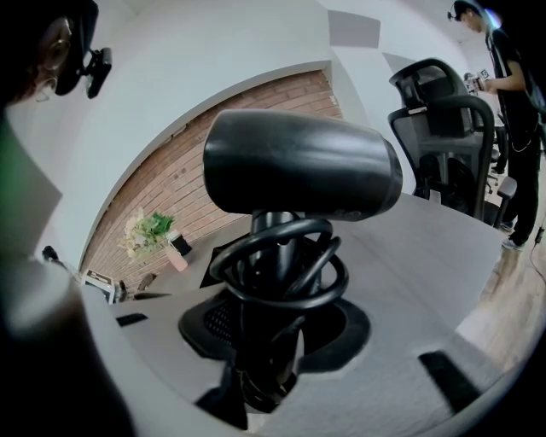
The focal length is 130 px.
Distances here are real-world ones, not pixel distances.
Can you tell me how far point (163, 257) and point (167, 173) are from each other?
2.355ft

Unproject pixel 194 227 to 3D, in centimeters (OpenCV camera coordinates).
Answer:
(-56.4, 9.4, 81.5)

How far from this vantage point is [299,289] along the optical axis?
0.063 m

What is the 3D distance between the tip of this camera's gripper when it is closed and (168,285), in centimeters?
59.9

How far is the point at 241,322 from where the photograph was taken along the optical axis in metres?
0.071

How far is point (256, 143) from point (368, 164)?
64 millimetres

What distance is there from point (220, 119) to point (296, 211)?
74 mm

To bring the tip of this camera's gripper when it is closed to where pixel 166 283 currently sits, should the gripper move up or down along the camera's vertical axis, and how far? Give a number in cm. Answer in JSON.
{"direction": "down", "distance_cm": 26.1}

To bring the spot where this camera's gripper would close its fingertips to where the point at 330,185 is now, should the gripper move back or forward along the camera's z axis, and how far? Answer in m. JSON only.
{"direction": "back", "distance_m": 0.039}

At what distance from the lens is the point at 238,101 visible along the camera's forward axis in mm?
583

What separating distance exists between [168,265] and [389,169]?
0.981 meters

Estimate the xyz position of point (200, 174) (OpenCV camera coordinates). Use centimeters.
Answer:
(-45.7, -24.3, 70.7)

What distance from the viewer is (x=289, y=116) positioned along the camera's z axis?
0.212 feet

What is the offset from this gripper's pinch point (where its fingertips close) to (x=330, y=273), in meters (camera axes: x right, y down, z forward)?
(0.112, 0.058, 0.109)

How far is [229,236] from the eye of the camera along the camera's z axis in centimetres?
62.0

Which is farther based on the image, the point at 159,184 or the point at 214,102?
the point at 159,184

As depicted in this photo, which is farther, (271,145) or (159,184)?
(159,184)

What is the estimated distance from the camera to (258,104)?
0.599m

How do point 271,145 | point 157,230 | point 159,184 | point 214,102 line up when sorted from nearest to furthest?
point 271,145 < point 157,230 < point 214,102 < point 159,184

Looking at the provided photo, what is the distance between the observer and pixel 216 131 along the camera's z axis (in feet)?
0.206

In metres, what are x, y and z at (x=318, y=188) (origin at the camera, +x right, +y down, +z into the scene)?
(0.024, -0.014, 0.068)

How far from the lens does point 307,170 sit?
0.209 feet

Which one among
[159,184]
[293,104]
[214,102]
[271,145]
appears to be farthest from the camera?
[159,184]

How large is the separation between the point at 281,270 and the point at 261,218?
34 millimetres

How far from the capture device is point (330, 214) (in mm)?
84

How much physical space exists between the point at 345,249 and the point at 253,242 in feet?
0.831

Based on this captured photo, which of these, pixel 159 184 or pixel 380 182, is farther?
pixel 159 184
